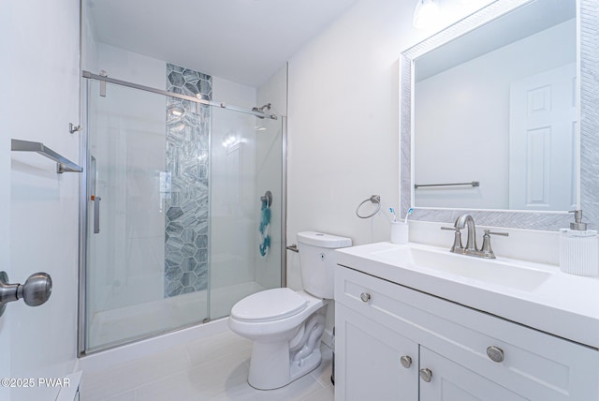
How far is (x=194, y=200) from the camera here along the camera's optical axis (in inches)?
92.0

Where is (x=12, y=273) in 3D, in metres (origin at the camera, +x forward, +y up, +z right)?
(0.62, -0.19, -0.74)

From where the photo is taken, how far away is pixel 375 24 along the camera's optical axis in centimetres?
144

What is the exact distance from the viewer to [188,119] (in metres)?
2.31

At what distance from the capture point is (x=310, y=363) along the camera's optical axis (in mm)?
1540

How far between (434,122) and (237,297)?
2109 millimetres

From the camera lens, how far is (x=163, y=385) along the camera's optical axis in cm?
139

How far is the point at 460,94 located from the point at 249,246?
6.85 ft

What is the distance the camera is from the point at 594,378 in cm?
46

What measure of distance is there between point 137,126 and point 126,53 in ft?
2.23

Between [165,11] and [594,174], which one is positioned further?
[165,11]

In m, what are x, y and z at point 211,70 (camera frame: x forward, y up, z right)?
(2.47, 1.34, -0.91)

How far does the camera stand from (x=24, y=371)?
71cm

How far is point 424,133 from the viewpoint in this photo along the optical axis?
1.25m

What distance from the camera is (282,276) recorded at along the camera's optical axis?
2.37 meters

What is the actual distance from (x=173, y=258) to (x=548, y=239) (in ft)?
8.54

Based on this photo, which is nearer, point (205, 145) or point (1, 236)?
point (1, 236)

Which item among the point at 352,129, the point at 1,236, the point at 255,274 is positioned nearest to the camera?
the point at 1,236

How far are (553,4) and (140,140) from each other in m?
2.68

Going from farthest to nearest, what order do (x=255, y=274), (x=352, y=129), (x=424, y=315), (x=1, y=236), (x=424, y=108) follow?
(x=255, y=274) → (x=352, y=129) → (x=424, y=108) → (x=424, y=315) → (x=1, y=236)

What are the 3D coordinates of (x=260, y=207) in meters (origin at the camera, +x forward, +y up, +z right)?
(2.48, -0.07, -0.40)

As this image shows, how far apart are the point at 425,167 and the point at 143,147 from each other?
227cm

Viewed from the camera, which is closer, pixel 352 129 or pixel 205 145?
pixel 352 129
